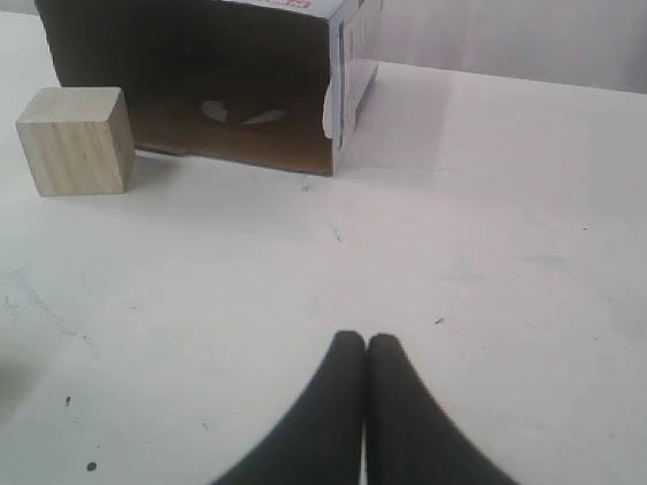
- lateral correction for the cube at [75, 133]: Left.
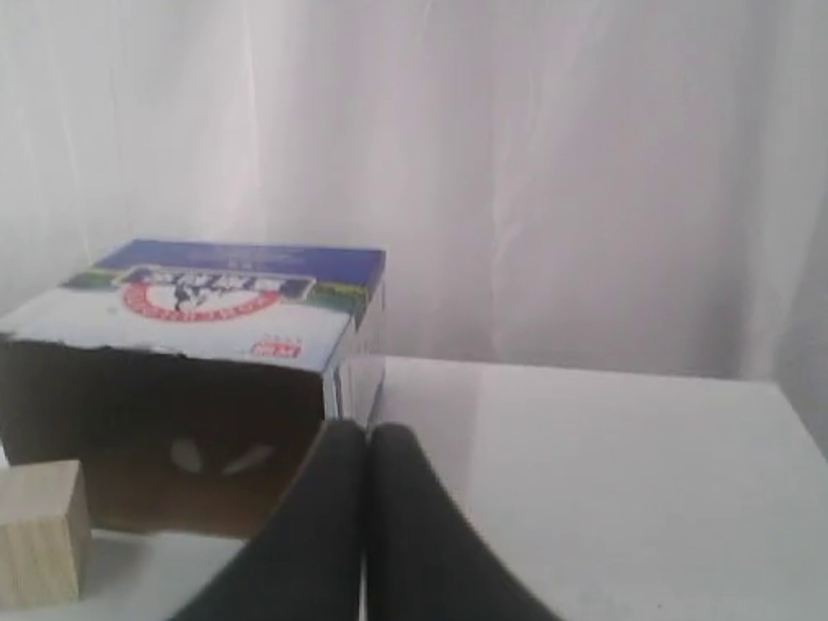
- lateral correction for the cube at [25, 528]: Left.
